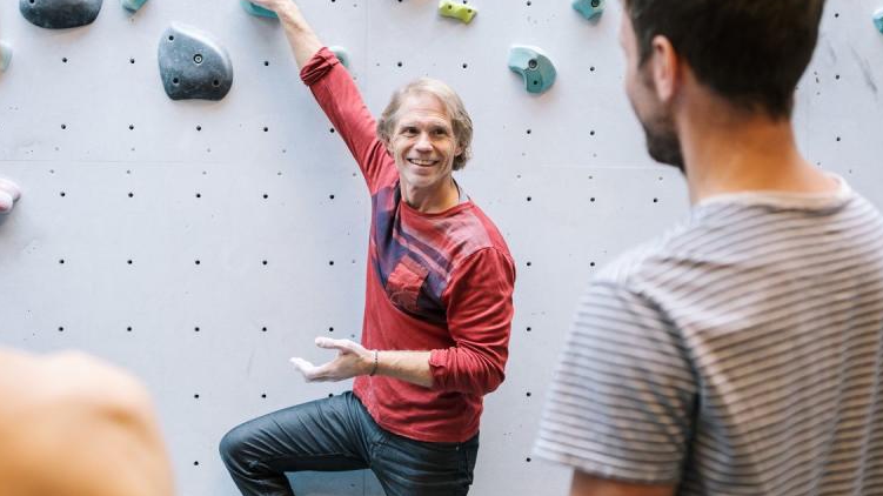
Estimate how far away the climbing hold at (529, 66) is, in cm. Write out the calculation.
Opposite edges: (531, 46), (531, 94)
Real size ≈ 11.1 cm
Size in the image = 94 − 46 = 48 px
Focal length ≈ 1010 px
Distance from the camera = focal length × real size ÷ size in the image = 1010 × 11.1 ÷ 48 = 233.6 cm
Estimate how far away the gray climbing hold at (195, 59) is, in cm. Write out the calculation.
Opposite edges: (157, 64), (232, 64)
Real size ≈ 16.9 cm
Size in the image = 232 − 157 = 75 px
Distance from the camera = focal length × real size ÷ size in the image = 1010 × 16.9 ÷ 75 = 227.6 cm
